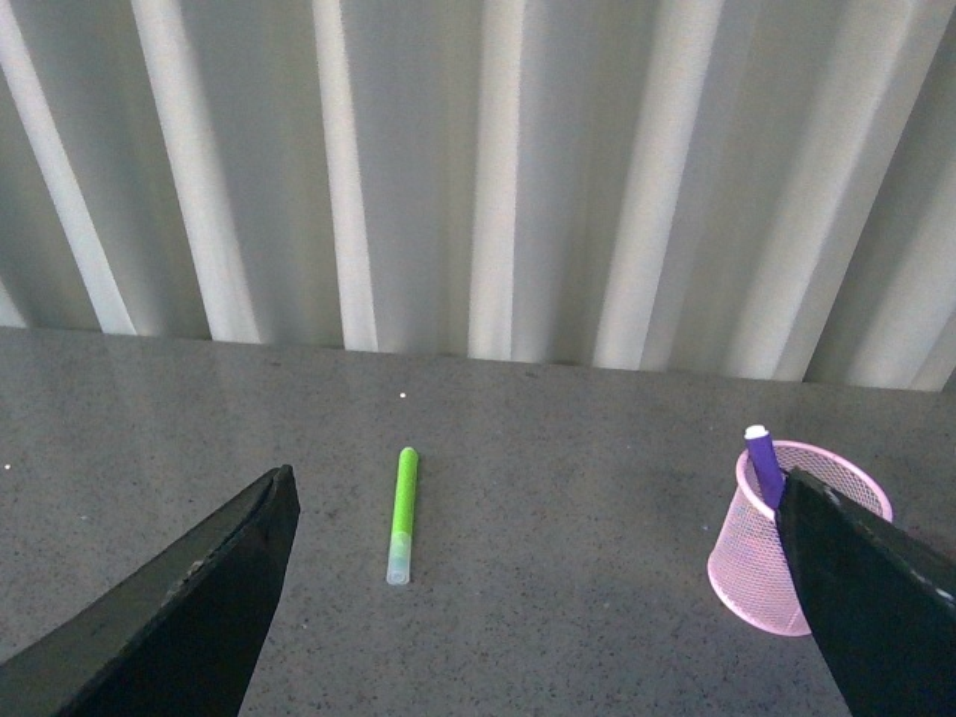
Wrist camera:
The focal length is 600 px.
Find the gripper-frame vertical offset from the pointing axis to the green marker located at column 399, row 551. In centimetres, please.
26.0 cm down
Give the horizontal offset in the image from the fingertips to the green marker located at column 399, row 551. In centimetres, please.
6.5 cm left
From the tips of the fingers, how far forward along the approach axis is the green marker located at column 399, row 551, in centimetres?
around 22.7 cm
